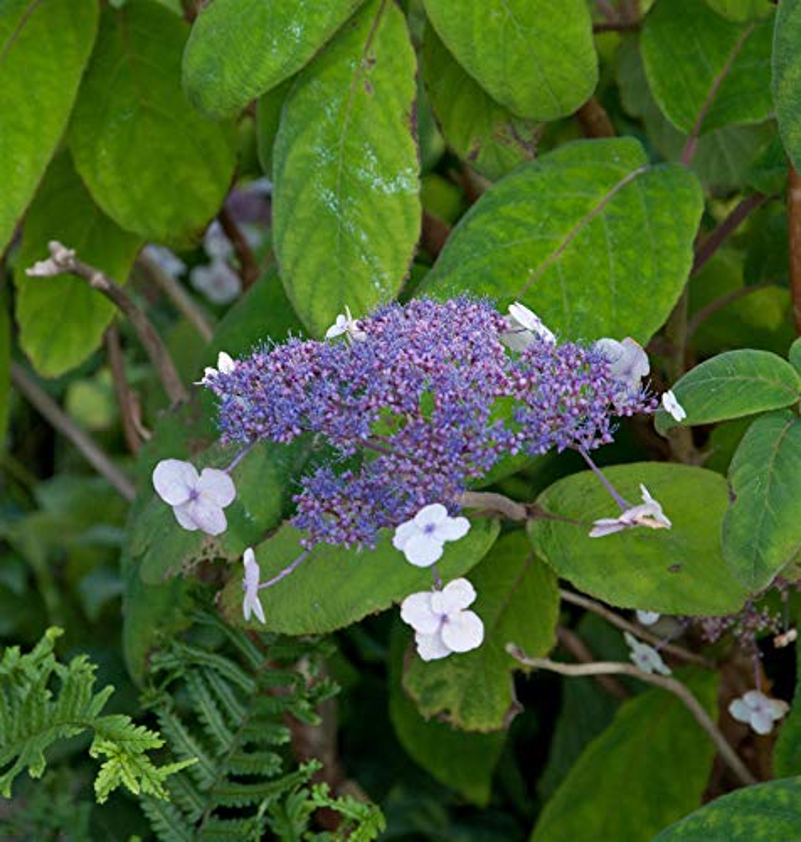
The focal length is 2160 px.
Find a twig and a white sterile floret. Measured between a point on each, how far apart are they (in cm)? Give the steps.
Twig: at (655, 681), depth ≈ 81.1 cm
White sterile floret: at (196, 494), depth ≈ 68.3 cm
Gap in the image plane ≈ 17.7 cm
Depth gap = 81.1 − 68.3 = 12.8 cm
Straight-line distance = √(gap in the image plane² + depth gap²) = √(17.7² + 12.8²) = 21.8 cm
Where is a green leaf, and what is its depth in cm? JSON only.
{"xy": [342, 580], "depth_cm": 73.9}
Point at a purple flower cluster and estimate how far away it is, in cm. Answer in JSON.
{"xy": [416, 408], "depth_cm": 63.5}
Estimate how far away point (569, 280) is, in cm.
73.8
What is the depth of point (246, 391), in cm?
65.2
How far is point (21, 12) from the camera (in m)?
0.83
